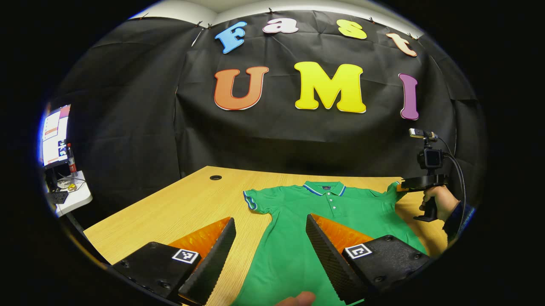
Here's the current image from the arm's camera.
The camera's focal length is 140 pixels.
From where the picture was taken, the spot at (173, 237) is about 179 millimeters away.
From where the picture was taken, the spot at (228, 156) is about 701 millimeters away.
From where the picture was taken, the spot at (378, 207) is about 283 millimeters away.
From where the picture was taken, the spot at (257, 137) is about 626 millimeters away.
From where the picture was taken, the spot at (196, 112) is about 646 millimeters away.
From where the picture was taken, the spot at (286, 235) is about 232 millimeters away.
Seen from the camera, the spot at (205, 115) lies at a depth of 640 millimeters.
